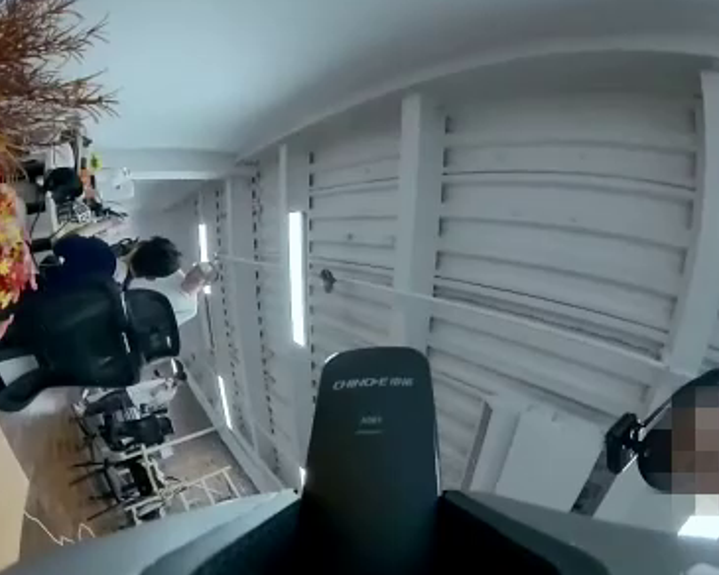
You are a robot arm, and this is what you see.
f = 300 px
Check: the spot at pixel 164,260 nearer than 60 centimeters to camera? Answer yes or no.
No.
